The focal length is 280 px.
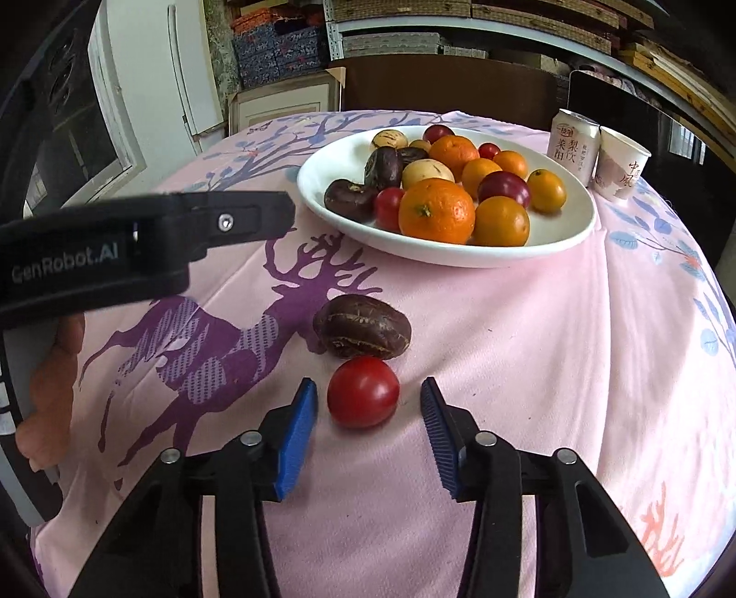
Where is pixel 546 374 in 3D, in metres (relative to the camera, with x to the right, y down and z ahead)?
(0.091, 0.031, 0.123)

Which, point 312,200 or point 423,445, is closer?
point 423,445

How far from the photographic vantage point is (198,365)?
0.478ft

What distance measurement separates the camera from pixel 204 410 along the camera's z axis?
0.128 metres

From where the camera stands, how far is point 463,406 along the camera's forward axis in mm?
120

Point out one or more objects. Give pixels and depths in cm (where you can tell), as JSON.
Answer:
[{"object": "drink can", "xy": [573, 142], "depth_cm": 21.2}, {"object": "loose red tomato", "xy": [363, 393], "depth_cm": 10.5}, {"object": "paper cup", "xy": [620, 166]}, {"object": "white plate", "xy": [566, 234]}, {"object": "loose dark brown fruit", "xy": [361, 326], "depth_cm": 11.1}]

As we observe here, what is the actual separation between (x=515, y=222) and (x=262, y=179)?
0.281 m

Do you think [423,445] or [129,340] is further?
[129,340]

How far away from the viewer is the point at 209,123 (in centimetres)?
102.9

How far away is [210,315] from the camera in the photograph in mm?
168

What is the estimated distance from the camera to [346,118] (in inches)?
17.01

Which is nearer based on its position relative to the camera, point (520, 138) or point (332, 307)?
point (332, 307)

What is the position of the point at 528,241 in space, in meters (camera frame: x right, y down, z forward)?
(0.113, -0.052, 0.176)

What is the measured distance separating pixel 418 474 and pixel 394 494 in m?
0.014

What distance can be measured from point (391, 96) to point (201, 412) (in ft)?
3.873

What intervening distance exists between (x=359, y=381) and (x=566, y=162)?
0.332 meters

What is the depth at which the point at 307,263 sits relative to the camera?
18.8cm

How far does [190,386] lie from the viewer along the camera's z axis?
0.450 ft
